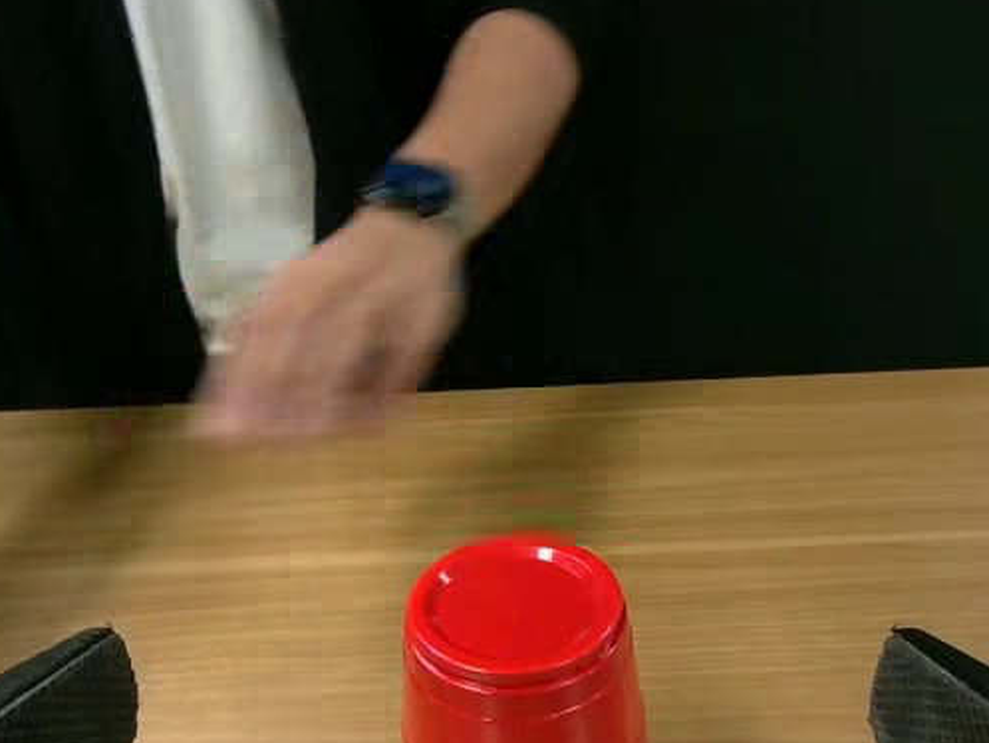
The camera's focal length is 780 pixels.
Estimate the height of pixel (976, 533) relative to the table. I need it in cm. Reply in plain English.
Pixel (976, 533) is 0.0 cm above the table.

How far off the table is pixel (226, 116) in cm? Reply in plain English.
Pixel (226, 116) is 22.8 cm above the table.

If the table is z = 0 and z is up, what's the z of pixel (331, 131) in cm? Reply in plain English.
Relative to the table, the height of pixel (331, 131) is 21.0 cm.

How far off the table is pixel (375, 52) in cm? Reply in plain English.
Relative to the table, the height of pixel (375, 52) is 26.4 cm.

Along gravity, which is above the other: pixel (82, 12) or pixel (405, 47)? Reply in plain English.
The one that's higher is pixel (82, 12).

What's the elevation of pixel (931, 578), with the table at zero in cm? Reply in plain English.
Pixel (931, 578) is 0.0 cm above the table.

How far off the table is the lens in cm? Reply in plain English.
The camera is 25.4 cm above the table.

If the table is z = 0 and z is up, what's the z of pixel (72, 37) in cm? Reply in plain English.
Relative to the table, the height of pixel (72, 37) is 29.0 cm.

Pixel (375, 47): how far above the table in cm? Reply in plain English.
Relative to the table, the height of pixel (375, 47) is 26.7 cm.

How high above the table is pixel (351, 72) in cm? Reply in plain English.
Relative to the table, the height of pixel (351, 72) is 25.1 cm.

